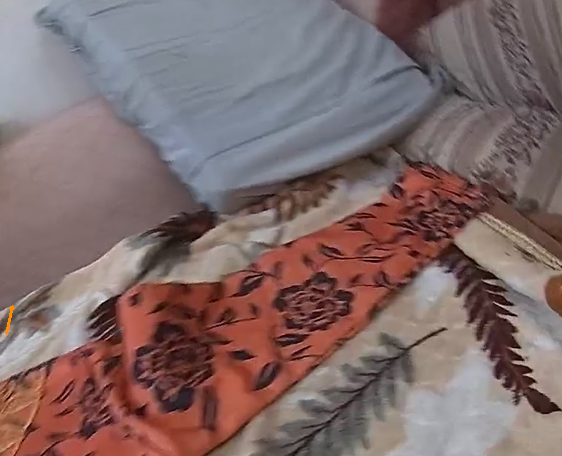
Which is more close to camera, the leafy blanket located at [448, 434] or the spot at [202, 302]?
the leafy blanket located at [448, 434]
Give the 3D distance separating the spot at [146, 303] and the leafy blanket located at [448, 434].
0.278 metres
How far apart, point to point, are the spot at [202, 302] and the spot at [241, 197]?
0.187 metres
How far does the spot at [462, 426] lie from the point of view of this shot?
0.245 metres
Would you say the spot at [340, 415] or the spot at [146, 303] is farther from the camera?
the spot at [146, 303]
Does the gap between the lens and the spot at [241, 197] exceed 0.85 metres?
no
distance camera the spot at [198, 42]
0.577 metres
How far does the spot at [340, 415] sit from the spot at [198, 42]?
0.502 metres
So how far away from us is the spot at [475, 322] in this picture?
0.323 metres
